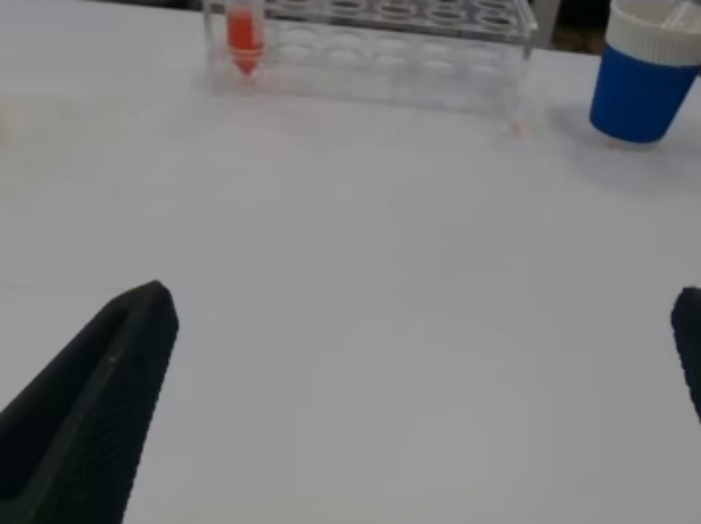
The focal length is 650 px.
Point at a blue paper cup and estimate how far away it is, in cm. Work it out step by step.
Pixel: (656, 56)
Edge pixels: (602, 61), (693, 80)
Size in pixels = sqrt((693 - 602)**2 + (80 - 61)**2) = 93 px
Real size ~ 6.4 cm
Depth = focal length * real size / size in pixels = 650 * 6.4 / 93 = 44.7 cm
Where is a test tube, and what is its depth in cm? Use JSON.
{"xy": [251, 22], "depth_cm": 46.5}
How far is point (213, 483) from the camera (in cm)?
25.4
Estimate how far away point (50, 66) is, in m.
0.51
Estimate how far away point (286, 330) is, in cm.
31.9
